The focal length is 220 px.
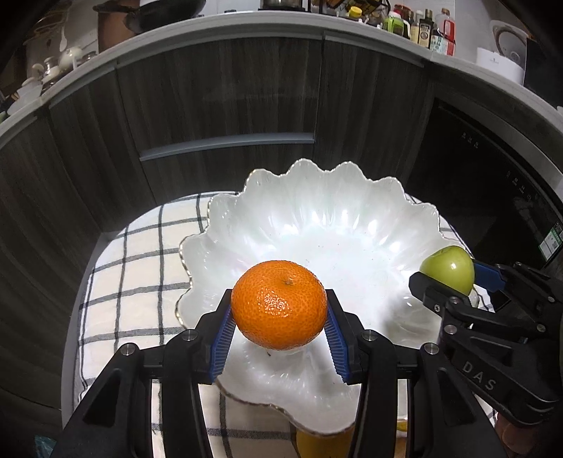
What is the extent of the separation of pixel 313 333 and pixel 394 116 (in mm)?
766

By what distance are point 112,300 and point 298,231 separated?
0.254m

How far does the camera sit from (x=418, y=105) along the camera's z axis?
0.529 m

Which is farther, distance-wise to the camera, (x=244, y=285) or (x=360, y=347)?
(x=244, y=285)

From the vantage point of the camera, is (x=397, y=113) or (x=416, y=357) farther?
(x=397, y=113)

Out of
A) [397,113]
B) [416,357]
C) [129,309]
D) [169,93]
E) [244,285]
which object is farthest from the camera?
[397,113]

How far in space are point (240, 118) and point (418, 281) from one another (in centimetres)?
61.9

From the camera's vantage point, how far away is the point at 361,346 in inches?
2.67

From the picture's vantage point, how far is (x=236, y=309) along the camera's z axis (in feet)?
0.303

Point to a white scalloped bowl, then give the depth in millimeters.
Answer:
[316, 218], 276 millimeters

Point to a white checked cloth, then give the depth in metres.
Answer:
(134, 281), 0.224 metres

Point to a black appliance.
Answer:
(492, 176)

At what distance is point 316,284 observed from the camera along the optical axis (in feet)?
0.320

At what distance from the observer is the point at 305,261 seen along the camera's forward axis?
0.793 ft

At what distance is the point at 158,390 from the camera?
14.5 cm

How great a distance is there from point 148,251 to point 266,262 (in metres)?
0.228

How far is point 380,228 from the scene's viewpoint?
26.0 centimetres

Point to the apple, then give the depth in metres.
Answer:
[448, 268], 0.115 metres

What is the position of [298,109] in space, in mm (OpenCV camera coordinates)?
(57, -385, 558)

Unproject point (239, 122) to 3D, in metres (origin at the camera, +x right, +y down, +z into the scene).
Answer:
(-0.116, -0.349, 0.569)

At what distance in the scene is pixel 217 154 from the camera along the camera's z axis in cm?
63.7
